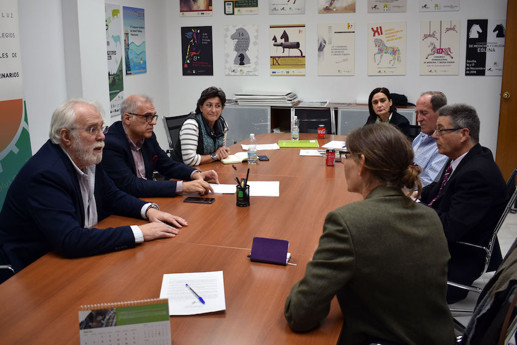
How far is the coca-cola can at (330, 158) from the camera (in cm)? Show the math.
Edges: (330, 148), (330, 166)
True span ≈ 13.5 cm
Span in the image = 166 - 148 = 18 px
Focal length ≈ 470 px
Distance from the camera = focal length · true span / span in the image = 470 · 13.5 / 18 = 352.5 cm
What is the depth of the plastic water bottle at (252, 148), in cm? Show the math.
Edges: (252, 133), (252, 164)
True span ≈ 24.5 cm
Span in the image = 164 - 133 = 31 px
Distance from the camera = focal length · true span / span in the image = 470 · 24.5 / 31 = 371.5 cm
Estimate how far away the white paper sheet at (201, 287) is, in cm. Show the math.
Edges: (159, 296), (224, 292)
True span ≈ 23.0 cm
Span in the image = √((224 - 159)² + (296 - 292)²) = 65 px
Distance from the camera = focal length · true span / span in the image = 470 · 23.0 / 65 = 166.3 cm
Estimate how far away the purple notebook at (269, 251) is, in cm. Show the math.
Edges: (251, 248), (288, 252)
True span ≈ 15.1 cm
Span in the image = √((288 - 251)² + (252 - 248)²) = 37 px
Distance from the camera = focal length · true span / span in the image = 470 · 15.1 / 37 = 191.8 cm
